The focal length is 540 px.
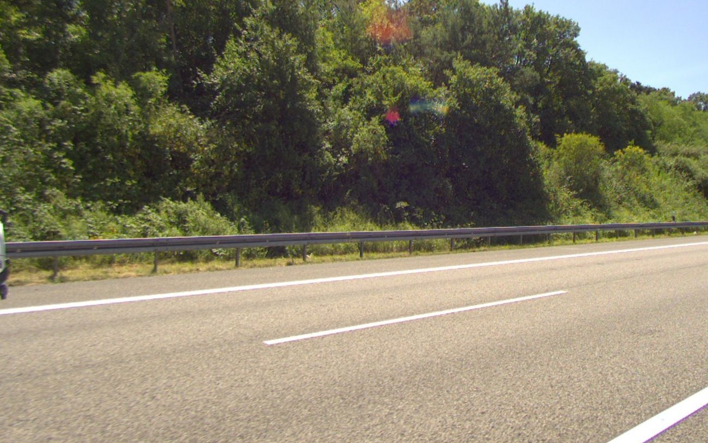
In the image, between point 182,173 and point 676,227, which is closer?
point 182,173

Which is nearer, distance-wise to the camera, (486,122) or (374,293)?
(374,293)

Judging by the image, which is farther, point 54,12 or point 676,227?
point 676,227

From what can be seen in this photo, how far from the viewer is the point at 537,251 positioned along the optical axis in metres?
17.4

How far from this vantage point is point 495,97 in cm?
2446

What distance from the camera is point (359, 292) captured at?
9.23 metres

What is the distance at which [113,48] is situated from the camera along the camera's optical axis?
7.96 ft

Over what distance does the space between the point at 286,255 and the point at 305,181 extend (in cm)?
428

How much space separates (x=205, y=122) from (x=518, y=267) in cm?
1180

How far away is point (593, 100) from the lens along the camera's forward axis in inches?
1820

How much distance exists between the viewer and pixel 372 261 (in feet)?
46.9

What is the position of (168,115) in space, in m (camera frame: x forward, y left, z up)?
(17.61, 5.89, 3.24)

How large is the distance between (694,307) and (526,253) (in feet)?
28.8

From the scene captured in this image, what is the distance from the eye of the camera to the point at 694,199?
3900 cm

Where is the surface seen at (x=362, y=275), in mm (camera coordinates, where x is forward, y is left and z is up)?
(11432, -200, -1099)

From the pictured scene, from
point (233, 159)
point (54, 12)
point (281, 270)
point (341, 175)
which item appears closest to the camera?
point (54, 12)

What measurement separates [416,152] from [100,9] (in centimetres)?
2171

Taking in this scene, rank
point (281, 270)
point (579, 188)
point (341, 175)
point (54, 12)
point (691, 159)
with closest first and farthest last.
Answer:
1. point (54, 12)
2. point (281, 270)
3. point (341, 175)
4. point (579, 188)
5. point (691, 159)

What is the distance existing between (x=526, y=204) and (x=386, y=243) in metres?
10.8

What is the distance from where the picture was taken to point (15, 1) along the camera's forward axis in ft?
7.27

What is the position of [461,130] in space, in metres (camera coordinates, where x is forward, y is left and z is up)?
(28.06, -5.64, 4.62)

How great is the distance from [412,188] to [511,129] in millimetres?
6205

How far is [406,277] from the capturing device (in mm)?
11154
